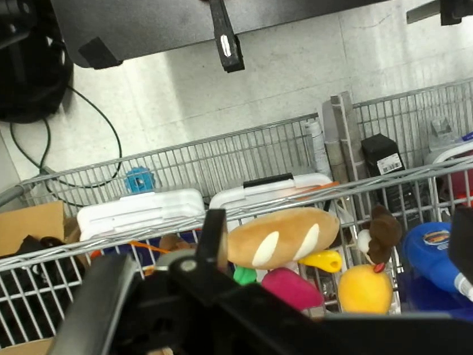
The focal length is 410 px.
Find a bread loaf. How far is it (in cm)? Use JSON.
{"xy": [283, 237], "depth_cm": 46.3}
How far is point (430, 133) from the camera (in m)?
1.109
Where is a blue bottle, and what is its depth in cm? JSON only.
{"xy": [432, 256], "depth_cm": 45.6}
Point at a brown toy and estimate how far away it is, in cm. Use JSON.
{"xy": [385, 233], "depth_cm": 47.8}
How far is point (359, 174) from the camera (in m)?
1.064
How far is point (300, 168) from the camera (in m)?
1.102
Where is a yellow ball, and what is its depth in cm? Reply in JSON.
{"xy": [365, 289], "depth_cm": 48.7}
